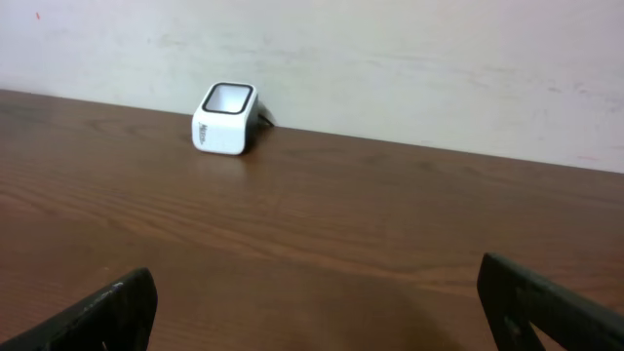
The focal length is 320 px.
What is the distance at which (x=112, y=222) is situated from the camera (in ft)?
1.181

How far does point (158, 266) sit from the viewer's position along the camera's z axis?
0.310 meters

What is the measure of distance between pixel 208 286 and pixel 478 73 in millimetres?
508

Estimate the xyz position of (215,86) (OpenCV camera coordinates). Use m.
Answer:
(-0.162, -0.153, 0.549)

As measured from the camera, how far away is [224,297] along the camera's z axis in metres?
0.285

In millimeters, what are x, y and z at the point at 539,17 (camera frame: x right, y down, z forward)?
(340, -232, 462)

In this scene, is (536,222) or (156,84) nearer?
(536,222)

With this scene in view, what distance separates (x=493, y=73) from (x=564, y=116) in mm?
140

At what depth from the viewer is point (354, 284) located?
306 millimetres

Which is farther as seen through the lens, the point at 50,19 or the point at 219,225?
the point at 50,19

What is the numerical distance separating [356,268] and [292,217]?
104mm

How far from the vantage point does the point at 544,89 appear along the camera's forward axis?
0.505 m

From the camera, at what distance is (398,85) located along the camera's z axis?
0.548m

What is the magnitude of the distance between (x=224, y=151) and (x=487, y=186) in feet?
1.356

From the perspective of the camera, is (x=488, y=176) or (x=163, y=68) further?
(x=163, y=68)

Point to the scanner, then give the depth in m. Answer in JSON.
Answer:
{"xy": [224, 118], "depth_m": 0.494}

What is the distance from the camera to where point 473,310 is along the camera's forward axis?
287mm

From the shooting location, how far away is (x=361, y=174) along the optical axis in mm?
490
